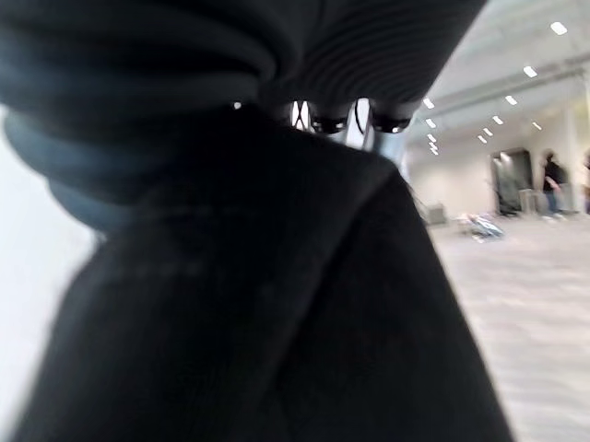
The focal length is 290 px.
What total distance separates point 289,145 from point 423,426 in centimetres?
6.4

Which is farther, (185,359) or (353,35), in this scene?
(353,35)

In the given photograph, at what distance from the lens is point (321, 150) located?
0.070m

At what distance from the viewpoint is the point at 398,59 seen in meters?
0.079

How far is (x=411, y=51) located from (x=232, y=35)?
5.0cm

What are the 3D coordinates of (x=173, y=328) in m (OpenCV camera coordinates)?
(-0.019, 0.017, 0.052)

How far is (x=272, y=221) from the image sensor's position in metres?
0.061

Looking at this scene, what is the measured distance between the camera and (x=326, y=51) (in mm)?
75

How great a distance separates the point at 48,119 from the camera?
57mm

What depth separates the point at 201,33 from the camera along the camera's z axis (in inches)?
2.04

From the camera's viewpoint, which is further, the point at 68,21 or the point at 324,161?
the point at 324,161

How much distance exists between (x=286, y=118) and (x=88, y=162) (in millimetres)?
63

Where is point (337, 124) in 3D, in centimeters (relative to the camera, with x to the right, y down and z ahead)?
(2.6, -5.0, 13.3)

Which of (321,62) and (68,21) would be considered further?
(321,62)

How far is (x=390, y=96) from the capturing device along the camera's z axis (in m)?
0.092

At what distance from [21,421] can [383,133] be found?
0.479 ft

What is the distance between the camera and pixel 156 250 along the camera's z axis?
0.057 meters

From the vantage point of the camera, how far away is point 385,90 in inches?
3.48

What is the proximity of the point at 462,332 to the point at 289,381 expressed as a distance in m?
0.041

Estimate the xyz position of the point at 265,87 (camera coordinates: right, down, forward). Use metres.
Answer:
(-0.004, -0.037, 0.075)

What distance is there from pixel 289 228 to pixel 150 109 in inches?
1.41
